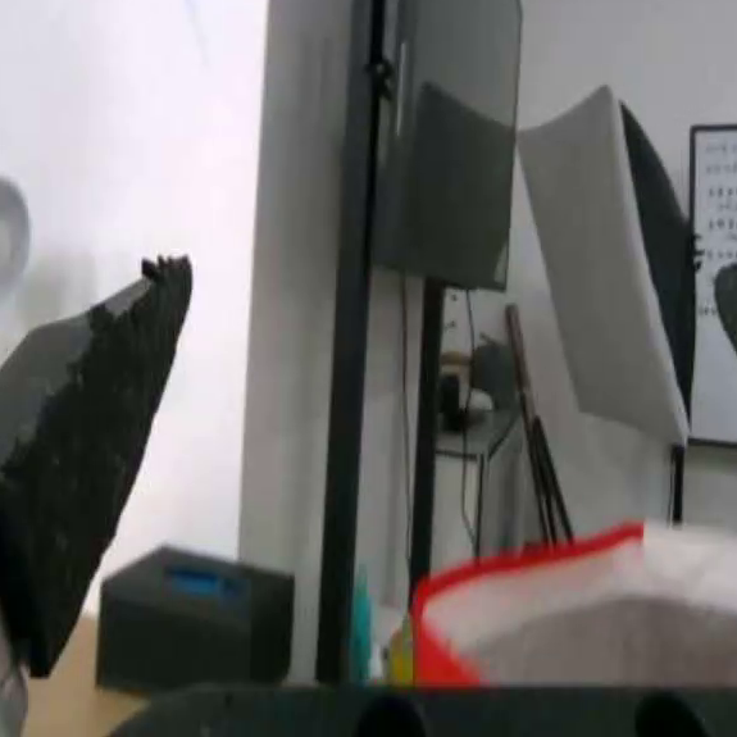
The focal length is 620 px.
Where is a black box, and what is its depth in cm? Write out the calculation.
Position in the image: (186, 617)
Opposite edges: (100, 617), (291, 628)
Apparent span = sqrt((291 - 100)**2 + (628 - 617)**2) = 191 px
True span ~ 22.2 cm
Distance from the camera = focal length * true span / apparent span = 620 * 22.2 / 191 = 72.1 cm
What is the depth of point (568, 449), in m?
2.820
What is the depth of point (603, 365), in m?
1.794
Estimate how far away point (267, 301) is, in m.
0.869
